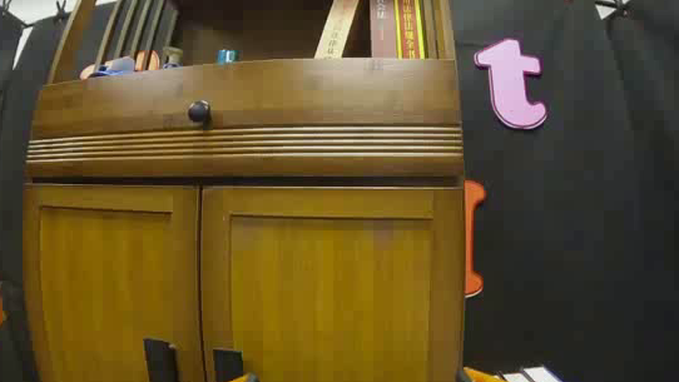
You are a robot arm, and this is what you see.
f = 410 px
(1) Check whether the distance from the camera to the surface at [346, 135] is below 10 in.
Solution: No.
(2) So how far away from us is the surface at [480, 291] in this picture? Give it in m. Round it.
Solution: 0.86 m.
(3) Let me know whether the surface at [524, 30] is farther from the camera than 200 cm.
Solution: No.
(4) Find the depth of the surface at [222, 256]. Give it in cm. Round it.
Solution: 42 cm.
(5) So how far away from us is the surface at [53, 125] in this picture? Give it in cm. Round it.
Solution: 44 cm.
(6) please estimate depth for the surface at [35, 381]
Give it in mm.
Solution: 866 mm.
